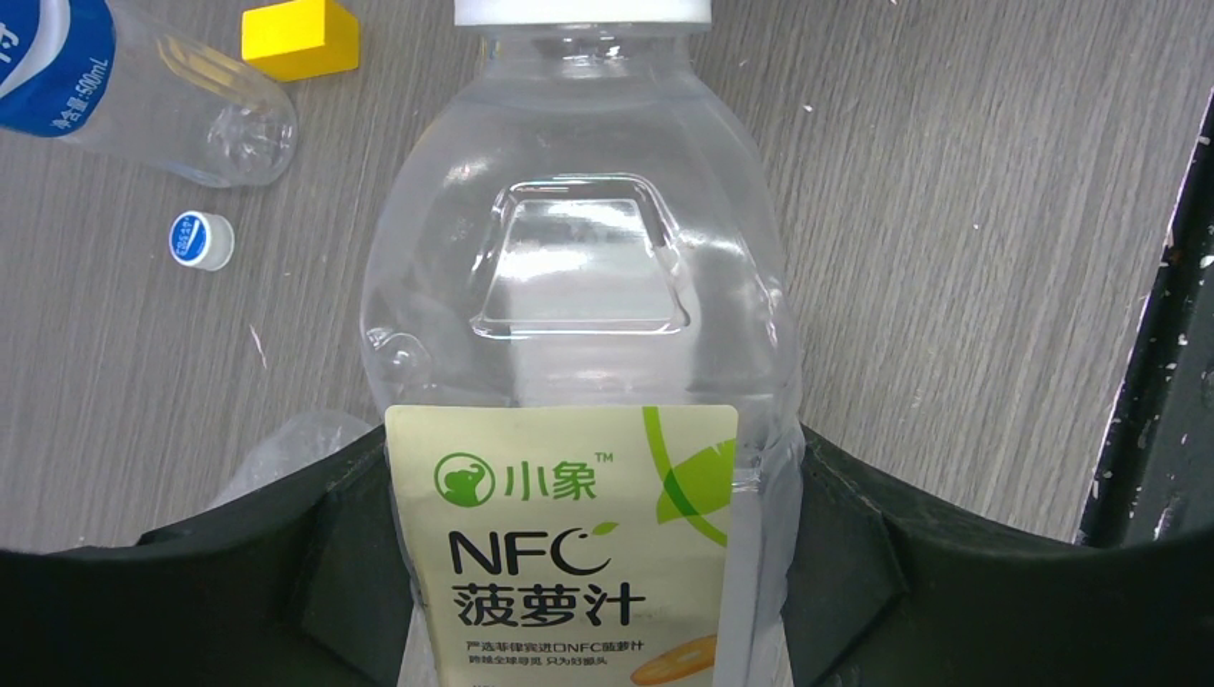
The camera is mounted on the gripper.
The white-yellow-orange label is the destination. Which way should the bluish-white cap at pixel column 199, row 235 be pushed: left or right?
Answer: right
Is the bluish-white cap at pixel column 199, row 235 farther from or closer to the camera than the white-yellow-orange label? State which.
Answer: farther
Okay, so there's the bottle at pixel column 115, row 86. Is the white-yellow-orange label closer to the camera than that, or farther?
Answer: closer
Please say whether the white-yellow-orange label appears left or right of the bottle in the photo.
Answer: right
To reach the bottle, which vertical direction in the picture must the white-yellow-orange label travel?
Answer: up
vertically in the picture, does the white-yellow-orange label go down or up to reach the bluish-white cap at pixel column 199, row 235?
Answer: up
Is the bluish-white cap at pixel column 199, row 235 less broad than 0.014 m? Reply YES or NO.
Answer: NO
